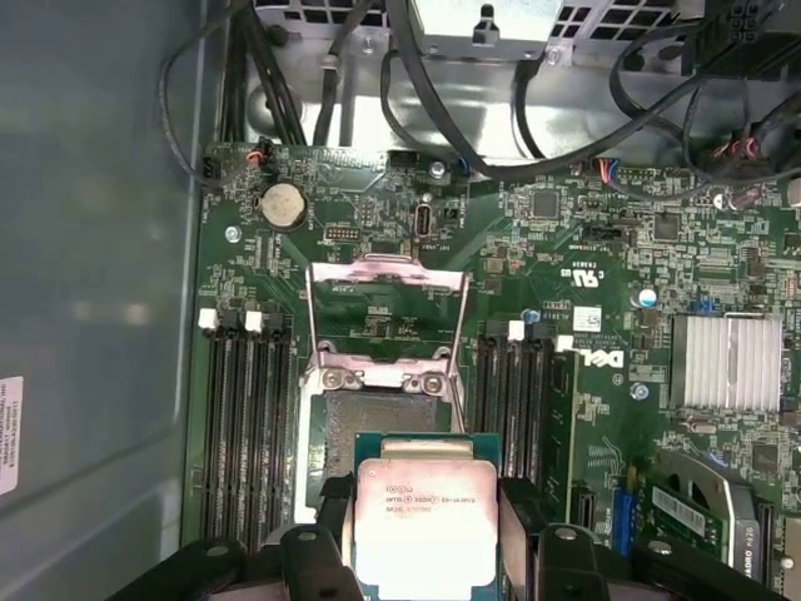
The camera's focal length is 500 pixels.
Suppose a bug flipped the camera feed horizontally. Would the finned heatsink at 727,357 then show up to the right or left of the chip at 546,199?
left

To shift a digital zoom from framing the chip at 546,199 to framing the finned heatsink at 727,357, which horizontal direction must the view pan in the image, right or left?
right

